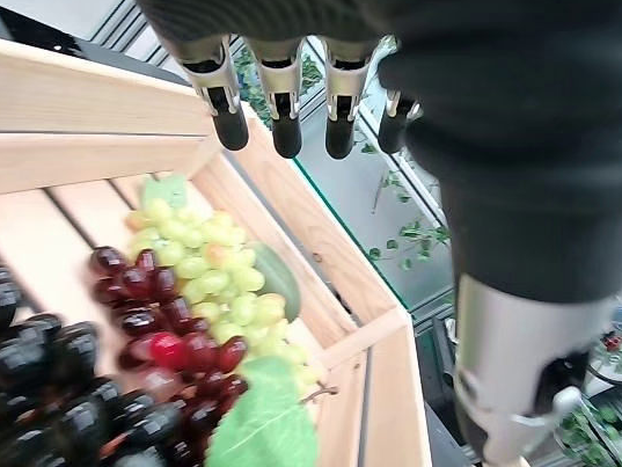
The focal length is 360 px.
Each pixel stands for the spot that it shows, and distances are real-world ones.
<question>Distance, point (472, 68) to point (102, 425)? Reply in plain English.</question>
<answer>A straight line from point (472, 68) to point (102, 425) would be 17.3 cm long.</answer>
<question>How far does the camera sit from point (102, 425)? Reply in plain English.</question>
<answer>The range from the camera to point (102, 425) is 14.5 cm.</answer>
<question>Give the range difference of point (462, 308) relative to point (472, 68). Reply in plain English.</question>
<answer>Along the depth axis, point (462, 308) lies beyond point (472, 68) by 2.7 cm.</answer>
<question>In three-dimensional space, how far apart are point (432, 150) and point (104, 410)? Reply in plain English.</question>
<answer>Going straight from point (432, 150) to point (104, 410) covers 16.2 cm.</answer>
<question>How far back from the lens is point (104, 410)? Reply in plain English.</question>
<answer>Point (104, 410) is at a depth of 15.0 cm.</answer>
